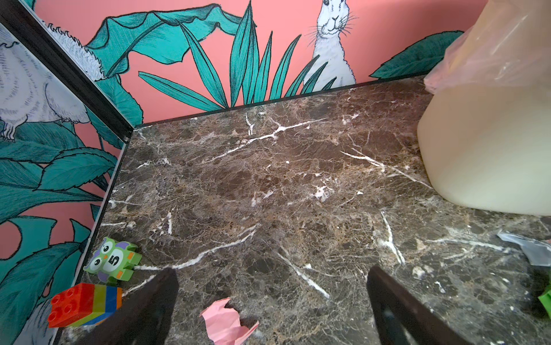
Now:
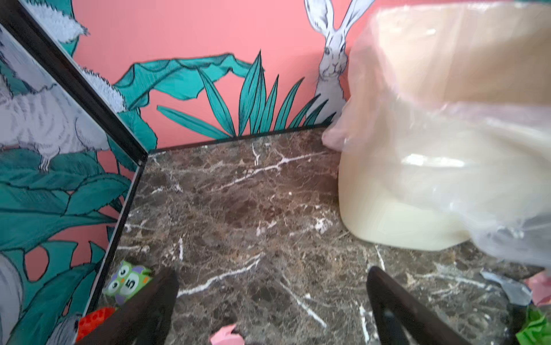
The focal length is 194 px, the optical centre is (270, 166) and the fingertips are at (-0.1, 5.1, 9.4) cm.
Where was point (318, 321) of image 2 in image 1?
[320, 292]
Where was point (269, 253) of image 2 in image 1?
[266, 224]
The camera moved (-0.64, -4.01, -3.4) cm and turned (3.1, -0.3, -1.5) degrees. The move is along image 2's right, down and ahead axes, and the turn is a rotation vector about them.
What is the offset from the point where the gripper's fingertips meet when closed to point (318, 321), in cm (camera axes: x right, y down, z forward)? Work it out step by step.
In image 1: (320, 292)
Lens distortion: small, but non-square pixels can throw off triangulation
Depth by eye ≈ 28.3 cm
Right of the camera ≈ 7.1 cm
Down from the camera ≈ 21.2 cm
Offset = (right, down, depth) − fingertips = (7.1, 21.2, 28.3) − (-0.1, 5.1, 9.4) = (7.2, 16.1, 18.9) cm
Between the fingers? no
